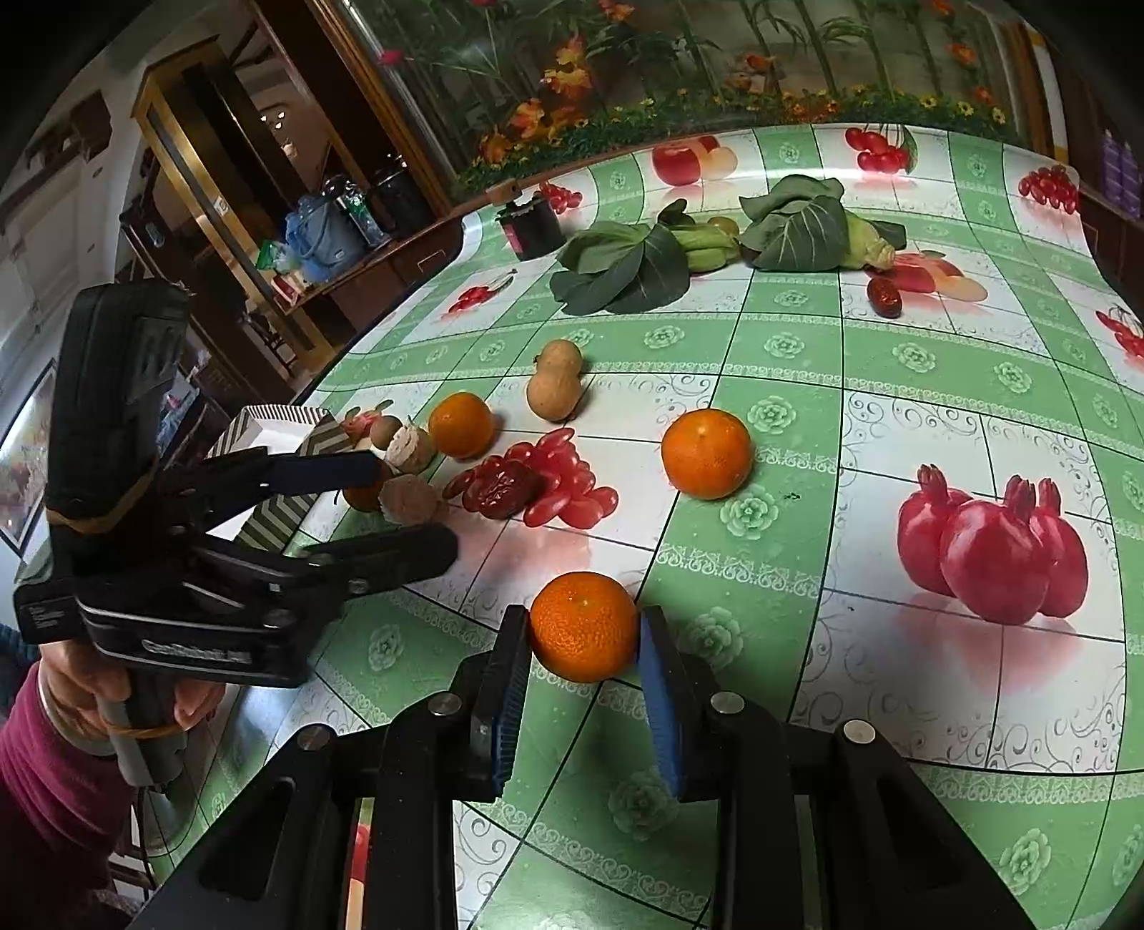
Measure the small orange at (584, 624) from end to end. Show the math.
Physical size ≈ 2.9 cm
Edge pixels: (584, 571), (584, 682)
Apparent size = 682 - 571 = 111 px
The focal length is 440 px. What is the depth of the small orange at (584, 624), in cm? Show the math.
Depth = focal length · physical size / apparent size = 440 · 2.9 / 111 = 11.5 cm
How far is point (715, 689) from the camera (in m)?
0.084
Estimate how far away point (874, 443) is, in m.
0.141
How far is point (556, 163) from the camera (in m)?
0.958
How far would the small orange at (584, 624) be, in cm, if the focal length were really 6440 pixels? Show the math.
Depth = focal length · physical size / apparent size = 6440 · 2.9 / 111 = 168.3 cm
